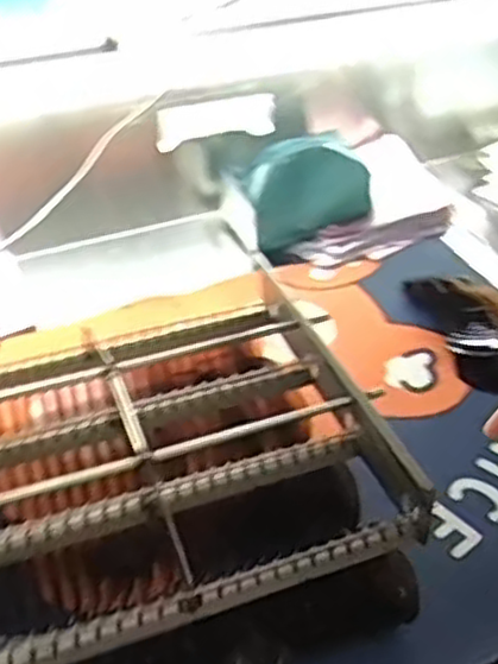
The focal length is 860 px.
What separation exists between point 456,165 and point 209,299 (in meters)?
0.402

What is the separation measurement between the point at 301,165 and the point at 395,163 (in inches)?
6.53

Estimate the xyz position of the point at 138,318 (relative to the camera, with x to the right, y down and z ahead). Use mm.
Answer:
(-104, -13, 811)

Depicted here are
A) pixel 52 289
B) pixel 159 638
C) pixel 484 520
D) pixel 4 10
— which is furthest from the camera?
pixel 52 289

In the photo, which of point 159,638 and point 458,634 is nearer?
point 159,638

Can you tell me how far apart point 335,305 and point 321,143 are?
0.180 m

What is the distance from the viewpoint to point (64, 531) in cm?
54.1

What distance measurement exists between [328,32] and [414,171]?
29.6cm

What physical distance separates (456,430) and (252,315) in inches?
7.56

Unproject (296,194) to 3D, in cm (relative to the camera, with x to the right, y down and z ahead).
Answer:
(5.0, -14.5, 89.7)

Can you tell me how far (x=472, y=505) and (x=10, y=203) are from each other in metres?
0.561

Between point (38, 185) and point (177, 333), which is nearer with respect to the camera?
point (177, 333)

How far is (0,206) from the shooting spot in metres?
0.910

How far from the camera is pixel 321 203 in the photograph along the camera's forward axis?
2.997ft

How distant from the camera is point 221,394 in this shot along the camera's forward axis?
63.4 centimetres

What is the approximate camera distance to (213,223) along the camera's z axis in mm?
946

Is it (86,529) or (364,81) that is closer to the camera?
(86,529)

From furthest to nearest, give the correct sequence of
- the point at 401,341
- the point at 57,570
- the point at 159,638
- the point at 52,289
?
the point at 52,289 > the point at 401,341 > the point at 57,570 > the point at 159,638

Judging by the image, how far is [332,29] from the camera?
3.820ft

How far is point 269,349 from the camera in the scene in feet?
2.511

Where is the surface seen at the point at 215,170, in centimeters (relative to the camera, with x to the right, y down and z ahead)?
(-3.7, -17.8, 93.9)

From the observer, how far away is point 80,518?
0.547 meters

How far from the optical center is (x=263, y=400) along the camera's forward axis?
25.22 inches
